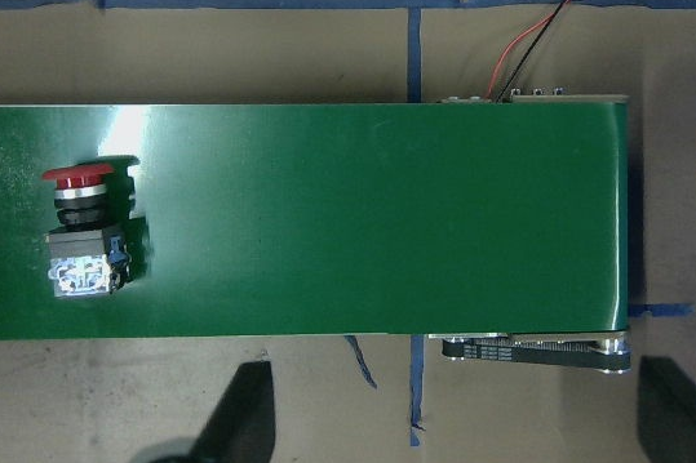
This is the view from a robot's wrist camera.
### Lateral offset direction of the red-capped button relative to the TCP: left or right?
Left!

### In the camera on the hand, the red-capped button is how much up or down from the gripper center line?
Roughly 0.023m up.

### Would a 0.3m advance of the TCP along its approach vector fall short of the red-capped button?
no

